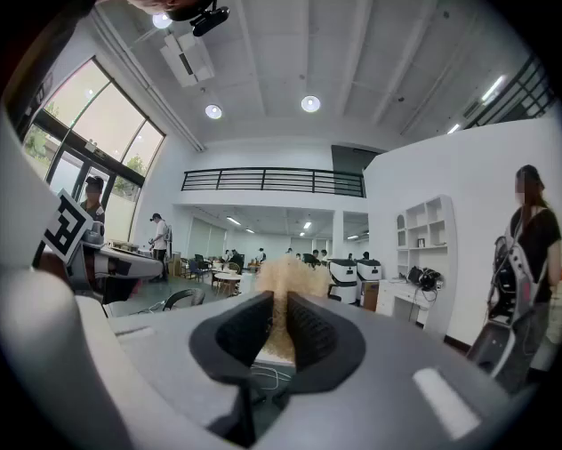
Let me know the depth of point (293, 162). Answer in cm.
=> The camera is 434.7 centimetres from point (293, 162).
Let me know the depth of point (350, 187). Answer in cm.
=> Its depth is about 404.1 centimetres.
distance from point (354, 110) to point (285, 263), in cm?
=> 662.0 centimetres or so.
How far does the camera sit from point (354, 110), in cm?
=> Estimated at 394.6 centimetres.
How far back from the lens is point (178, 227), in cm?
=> Maybe 435.0 centimetres.
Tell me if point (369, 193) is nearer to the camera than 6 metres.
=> Yep.
